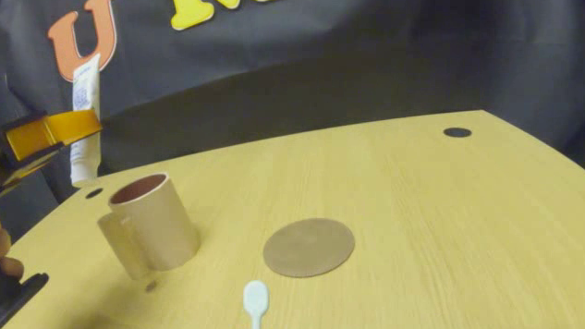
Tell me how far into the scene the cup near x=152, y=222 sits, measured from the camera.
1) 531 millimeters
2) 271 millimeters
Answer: 2
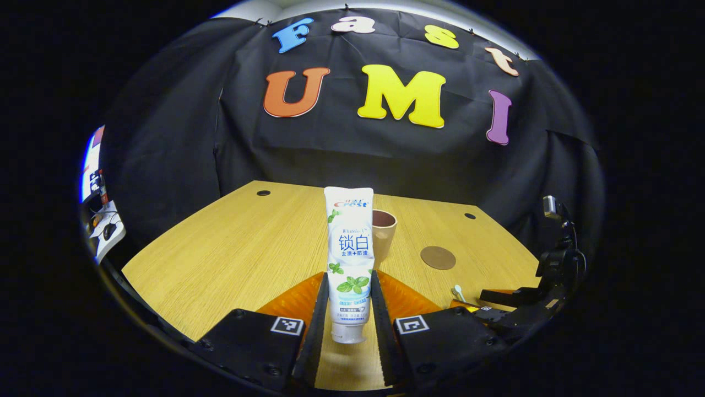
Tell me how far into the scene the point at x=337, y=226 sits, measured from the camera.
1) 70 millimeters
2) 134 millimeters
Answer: 2
